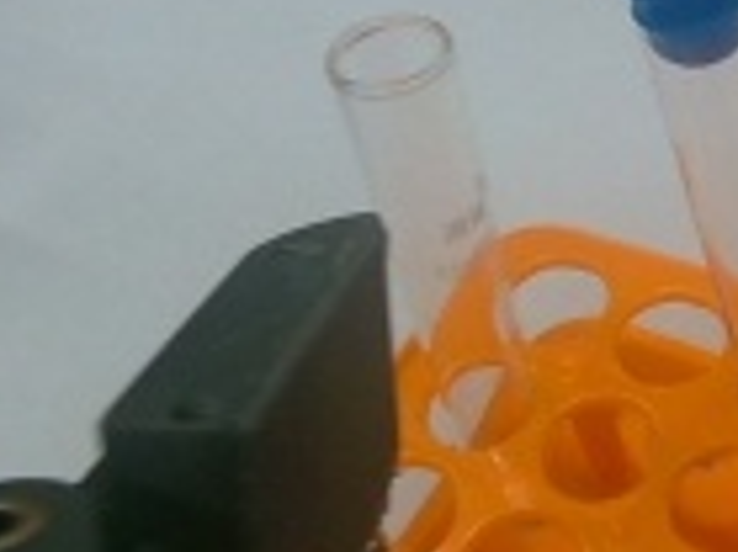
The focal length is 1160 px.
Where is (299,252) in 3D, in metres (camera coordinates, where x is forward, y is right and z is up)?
(0.098, -0.005, 0.002)

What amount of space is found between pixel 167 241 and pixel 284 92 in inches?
2.35

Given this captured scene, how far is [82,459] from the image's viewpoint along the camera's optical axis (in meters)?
0.28

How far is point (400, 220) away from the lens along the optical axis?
0.494 ft

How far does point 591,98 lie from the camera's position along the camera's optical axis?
30.4 cm

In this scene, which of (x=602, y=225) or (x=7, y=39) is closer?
(x=602, y=225)

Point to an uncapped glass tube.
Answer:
(406,161)

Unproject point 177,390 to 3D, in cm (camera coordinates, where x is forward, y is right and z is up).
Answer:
(7.9, -1.2, -0.7)

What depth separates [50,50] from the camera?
40.4cm

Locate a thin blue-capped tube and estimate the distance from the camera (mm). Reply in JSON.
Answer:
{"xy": [724, 124], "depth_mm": 133}

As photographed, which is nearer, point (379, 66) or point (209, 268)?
point (379, 66)

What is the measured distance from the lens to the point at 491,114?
313 mm

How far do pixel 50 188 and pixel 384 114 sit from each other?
0.23 meters

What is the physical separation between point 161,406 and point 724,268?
97 mm

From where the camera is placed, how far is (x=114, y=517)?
78mm

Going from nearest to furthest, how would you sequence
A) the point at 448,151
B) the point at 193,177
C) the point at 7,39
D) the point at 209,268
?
the point at 448,151
the point at 209,268
the point at 193,177
the point at 7,39

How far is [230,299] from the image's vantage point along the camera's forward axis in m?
0.09

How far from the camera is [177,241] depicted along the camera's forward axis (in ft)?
1.05

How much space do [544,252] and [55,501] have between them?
0.14 meters
